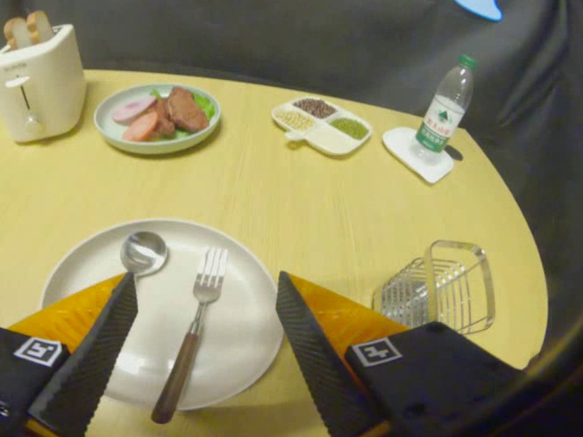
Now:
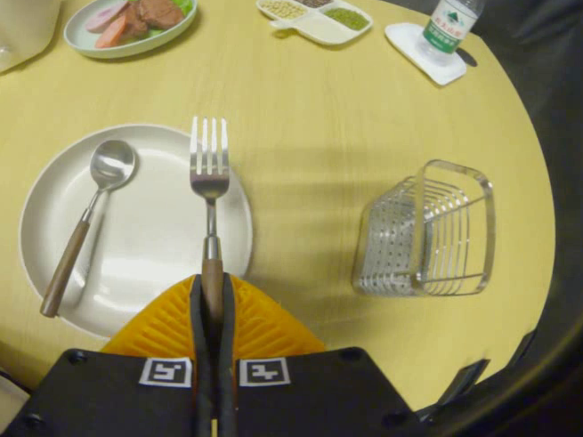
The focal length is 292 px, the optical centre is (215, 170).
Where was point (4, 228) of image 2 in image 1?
[12, 297]
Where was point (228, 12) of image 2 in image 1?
[246, 121]
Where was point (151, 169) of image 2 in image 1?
[181, 261]
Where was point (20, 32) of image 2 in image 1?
[52, 104]
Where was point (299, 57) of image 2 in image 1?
[309, 166]
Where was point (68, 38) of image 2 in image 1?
[97, 123]
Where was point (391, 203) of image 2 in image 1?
[399, 284]
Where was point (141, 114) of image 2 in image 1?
[168, 211]
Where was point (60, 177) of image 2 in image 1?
[85, 260]
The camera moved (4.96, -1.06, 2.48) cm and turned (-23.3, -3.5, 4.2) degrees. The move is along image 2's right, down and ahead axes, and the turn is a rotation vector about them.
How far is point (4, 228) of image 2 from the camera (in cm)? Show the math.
Match in image 1: (12, 297)
Lens distortion: too large to triangulate
Depth ≈ 28.0 cm
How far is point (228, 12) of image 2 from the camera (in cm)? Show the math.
Match in image 1: (246, 121)
Lens distortion: too large to triangulate
Depth ≈ 40.9 cm
